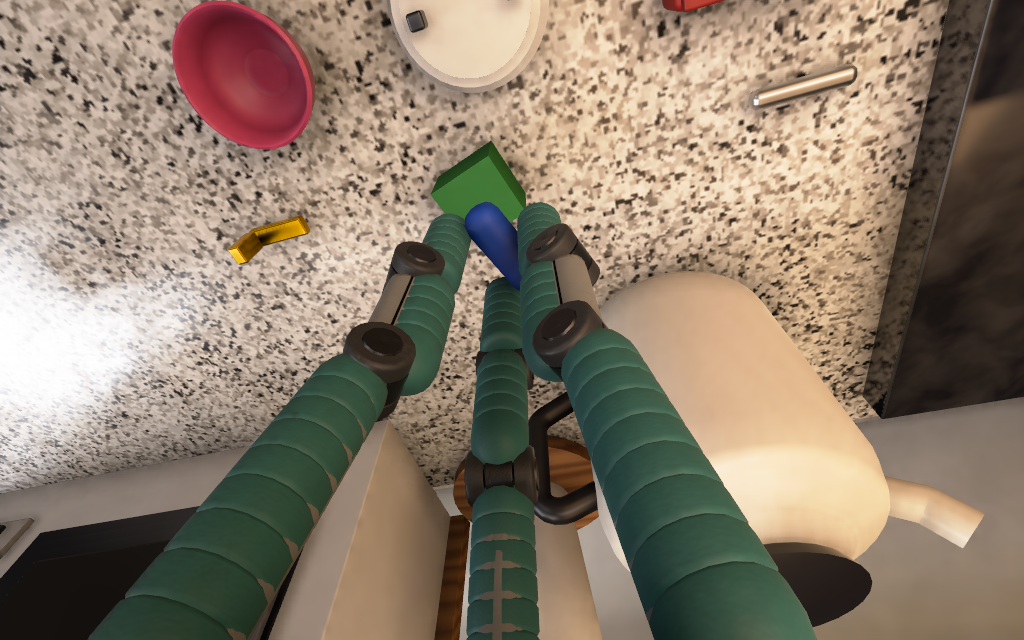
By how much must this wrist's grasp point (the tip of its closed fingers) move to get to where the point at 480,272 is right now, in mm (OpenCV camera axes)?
(-24, -24, 260)

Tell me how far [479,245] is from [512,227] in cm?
1.3

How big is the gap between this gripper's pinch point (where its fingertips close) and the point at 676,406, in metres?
0.190

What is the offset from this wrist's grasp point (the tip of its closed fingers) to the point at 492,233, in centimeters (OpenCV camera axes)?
(-0.1, -1.0, -0.8)

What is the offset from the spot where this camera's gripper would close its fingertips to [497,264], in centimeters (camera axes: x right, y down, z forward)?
(0.0, -0.1, 0.0)

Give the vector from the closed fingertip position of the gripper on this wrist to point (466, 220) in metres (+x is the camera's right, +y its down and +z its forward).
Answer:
(-0.010, -0.015, -0.006)

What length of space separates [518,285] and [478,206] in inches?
1.25

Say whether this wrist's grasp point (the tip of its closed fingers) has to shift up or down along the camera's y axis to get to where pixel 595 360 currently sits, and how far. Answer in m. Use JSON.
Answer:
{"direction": "down", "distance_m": 0.027}

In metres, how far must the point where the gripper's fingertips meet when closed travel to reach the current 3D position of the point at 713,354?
0.217

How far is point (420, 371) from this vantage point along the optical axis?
0.104m

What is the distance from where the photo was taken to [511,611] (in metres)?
0.097

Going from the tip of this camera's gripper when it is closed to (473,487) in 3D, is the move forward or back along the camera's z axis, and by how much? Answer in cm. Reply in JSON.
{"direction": "back", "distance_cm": 4.8}

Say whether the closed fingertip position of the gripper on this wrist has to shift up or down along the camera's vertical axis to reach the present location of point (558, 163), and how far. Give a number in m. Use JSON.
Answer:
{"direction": "up", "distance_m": 0.104}

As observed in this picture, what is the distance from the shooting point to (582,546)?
1663mm

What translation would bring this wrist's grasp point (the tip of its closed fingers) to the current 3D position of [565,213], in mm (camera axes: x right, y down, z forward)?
(50, -70, 225)

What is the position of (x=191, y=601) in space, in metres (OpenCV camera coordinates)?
(-0.038, 0.033, 0.054)

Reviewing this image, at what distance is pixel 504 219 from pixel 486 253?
13mm

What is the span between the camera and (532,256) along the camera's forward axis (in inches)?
5.05

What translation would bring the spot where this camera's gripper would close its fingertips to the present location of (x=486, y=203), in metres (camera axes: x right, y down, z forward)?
(-0.003, -0.021, -0.006)

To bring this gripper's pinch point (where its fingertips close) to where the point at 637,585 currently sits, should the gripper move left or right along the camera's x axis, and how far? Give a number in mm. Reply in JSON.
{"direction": "right", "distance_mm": 20}
